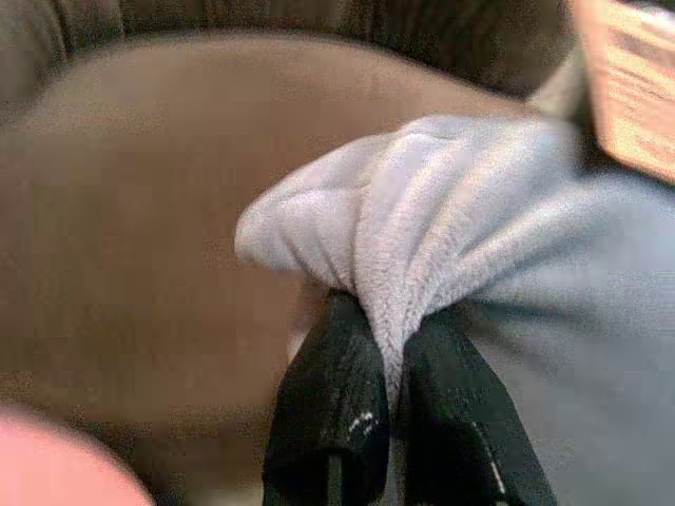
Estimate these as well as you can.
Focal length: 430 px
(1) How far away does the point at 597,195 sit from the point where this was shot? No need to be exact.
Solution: 4 in
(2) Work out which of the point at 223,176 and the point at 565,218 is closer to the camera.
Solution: the point at 565,218
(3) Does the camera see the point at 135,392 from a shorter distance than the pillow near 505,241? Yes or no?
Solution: no
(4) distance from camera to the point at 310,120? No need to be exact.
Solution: 15 in
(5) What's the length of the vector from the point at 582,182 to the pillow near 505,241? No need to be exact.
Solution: 1 in
